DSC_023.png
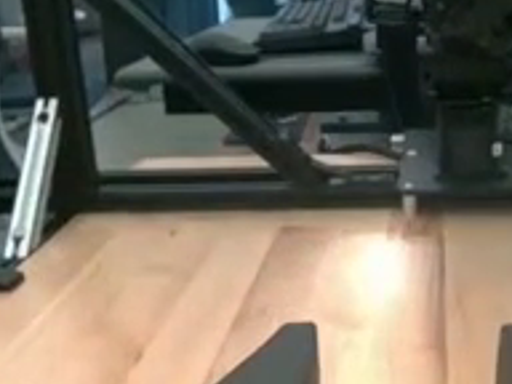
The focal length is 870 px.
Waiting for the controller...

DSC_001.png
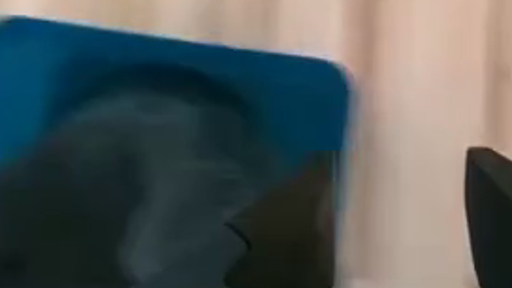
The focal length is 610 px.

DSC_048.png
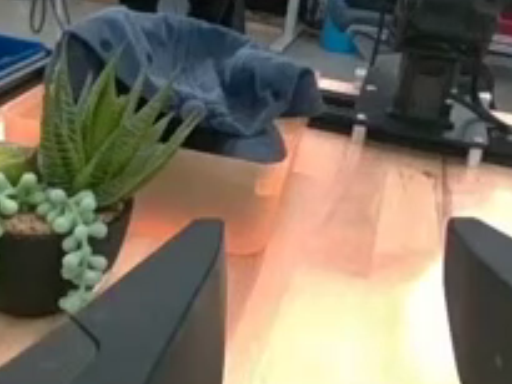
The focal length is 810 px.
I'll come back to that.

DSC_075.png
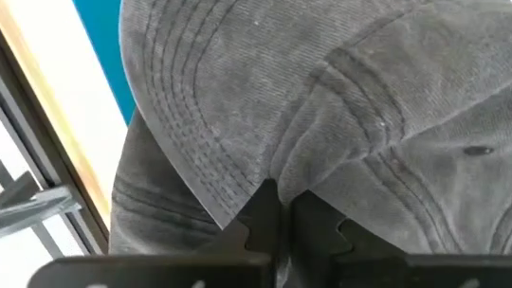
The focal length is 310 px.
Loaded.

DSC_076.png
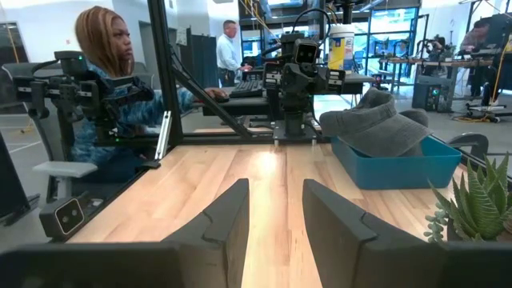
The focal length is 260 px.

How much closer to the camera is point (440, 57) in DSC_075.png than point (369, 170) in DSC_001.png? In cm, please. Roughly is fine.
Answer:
28 cm.
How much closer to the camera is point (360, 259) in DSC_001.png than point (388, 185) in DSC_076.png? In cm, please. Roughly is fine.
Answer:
11 cm.
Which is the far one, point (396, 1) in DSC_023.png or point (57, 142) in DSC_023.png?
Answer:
Point (57, 142) in DSC_023.png.
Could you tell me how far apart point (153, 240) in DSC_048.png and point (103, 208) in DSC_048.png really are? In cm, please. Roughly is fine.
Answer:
Roughly 12 cm.
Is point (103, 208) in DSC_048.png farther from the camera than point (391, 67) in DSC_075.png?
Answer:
Yes.
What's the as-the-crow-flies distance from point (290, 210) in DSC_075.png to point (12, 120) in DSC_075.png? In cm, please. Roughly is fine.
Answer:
Roughly 23 cm.
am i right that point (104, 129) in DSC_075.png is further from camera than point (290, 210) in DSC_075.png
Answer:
Yes.
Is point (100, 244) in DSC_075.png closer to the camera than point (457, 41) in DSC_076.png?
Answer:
Yes.
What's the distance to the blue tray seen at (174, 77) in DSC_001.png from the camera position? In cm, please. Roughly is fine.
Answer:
Roughly 33 cm.
